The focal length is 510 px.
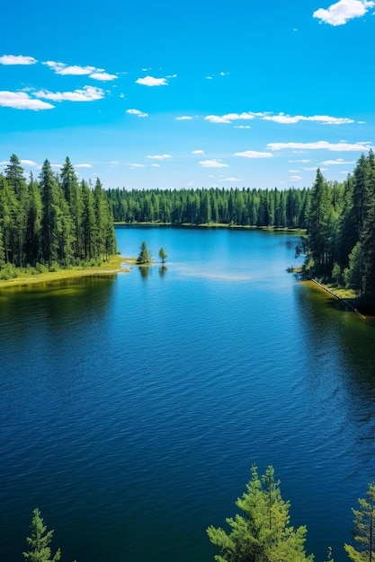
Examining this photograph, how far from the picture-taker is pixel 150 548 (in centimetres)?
2412

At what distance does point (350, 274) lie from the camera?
2963 inches

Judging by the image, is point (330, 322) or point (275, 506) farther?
point (330, 322)

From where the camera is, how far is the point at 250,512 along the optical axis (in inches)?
700

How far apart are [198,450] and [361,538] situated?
14.4 m

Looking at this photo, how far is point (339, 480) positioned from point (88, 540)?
47.9 feet

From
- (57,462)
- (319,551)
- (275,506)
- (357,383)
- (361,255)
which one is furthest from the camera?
(361,255)

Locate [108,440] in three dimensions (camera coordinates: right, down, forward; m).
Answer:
(-5.31, 10.71, 34.31)

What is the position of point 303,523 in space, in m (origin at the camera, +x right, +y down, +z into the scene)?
(5.93, 12.43, 26.12)

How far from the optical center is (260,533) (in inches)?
687

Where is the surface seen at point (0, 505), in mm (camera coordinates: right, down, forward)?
(-9994, 12036, 27312)

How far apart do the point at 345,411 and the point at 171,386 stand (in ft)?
47.1

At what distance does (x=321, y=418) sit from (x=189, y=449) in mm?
10951

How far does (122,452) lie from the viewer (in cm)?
3266

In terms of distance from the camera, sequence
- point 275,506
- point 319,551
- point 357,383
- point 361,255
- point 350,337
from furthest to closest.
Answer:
point 361,255 > point 350,337 > point 357,383 > point 319,551 > point 275,506

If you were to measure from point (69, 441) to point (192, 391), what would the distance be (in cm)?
1196

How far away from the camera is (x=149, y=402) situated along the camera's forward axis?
4034 cm

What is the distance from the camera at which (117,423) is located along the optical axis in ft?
121

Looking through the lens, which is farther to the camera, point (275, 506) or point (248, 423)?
point (248, 423)

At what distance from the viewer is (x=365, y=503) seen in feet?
64.4

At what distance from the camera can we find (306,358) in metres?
52.1

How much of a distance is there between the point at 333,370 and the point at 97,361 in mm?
22910

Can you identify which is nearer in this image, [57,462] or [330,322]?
[57,462]
